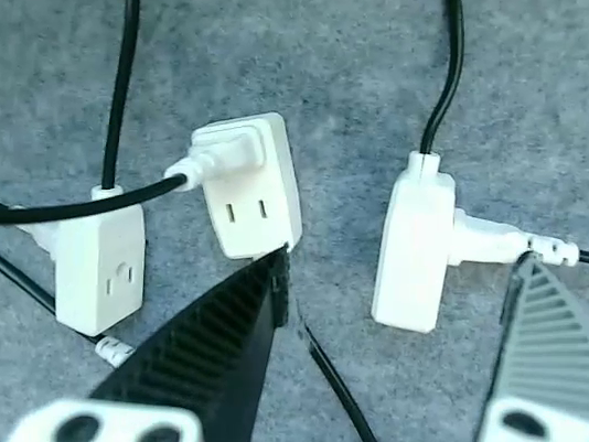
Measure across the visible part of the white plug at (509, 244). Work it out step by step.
Real span ≈ 3.9 cm
Edges: (453, 237), (578, 254)
Span in pixels = sqrt((578 - 453)^2 + (254 - 237)^2) = 126 px
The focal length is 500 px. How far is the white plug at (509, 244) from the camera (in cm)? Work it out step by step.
Depth = focal length * real span / span in pixels = 500 * 3.9 / 126 = 15.5 cm
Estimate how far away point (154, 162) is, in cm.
19.3
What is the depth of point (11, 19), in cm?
19.1
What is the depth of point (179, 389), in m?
0.086
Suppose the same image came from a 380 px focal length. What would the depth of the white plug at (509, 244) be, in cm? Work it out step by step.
Depth = focal length * real span / span in pixels = 380 * 3.9 / 126 = 11.8 cm
